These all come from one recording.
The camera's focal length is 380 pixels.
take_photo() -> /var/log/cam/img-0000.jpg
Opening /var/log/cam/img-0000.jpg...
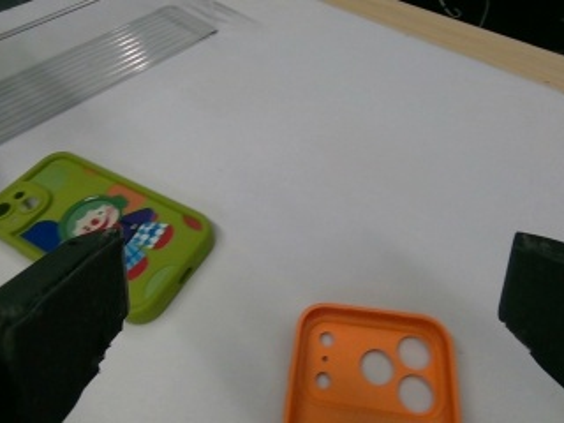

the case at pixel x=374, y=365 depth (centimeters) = 19.1
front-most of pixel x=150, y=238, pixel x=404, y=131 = pixel x=150, y=238
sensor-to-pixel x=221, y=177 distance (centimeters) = 27.4
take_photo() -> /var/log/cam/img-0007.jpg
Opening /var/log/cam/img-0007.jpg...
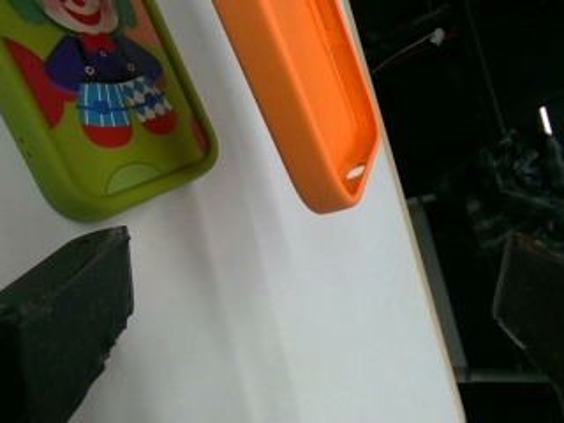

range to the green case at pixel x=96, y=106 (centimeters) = 12.7
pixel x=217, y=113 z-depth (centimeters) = 19.7
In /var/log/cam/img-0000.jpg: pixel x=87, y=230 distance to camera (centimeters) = 23.7
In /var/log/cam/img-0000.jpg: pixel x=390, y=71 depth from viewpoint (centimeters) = 34.1
